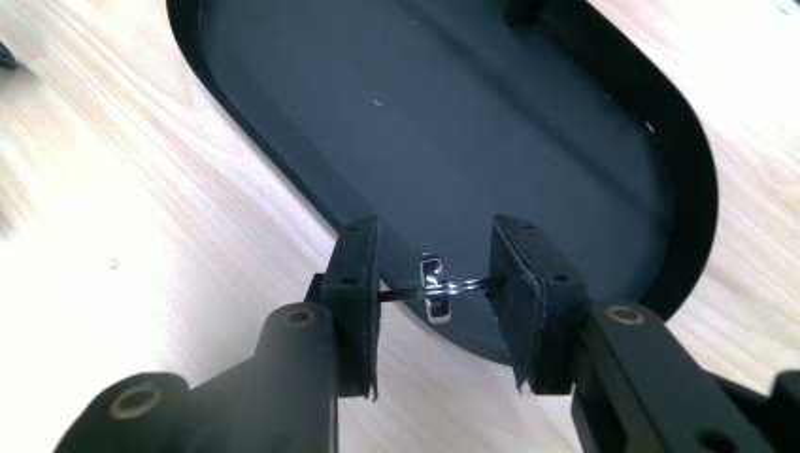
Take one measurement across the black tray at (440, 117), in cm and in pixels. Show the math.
Real size ≈ 23.6 cm
Opposite edges: (232, 115), (712, 168)
Size in the image = √((712 − 232)² + (168 − 115)²) = 483 px
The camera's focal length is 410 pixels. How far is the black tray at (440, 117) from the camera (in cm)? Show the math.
Distance = focal length × real size ÷ size in the image = 410 × 23.6 ÷ 483 = 20.0 cm
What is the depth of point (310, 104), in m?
0.22
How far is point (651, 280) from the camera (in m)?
0.20
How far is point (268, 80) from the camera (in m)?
0.22
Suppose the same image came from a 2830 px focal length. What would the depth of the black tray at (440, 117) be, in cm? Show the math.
Distance = focal length × real size ÷ size in the image = 2830 × 23.6 ÷ 483 = 138.3 cm
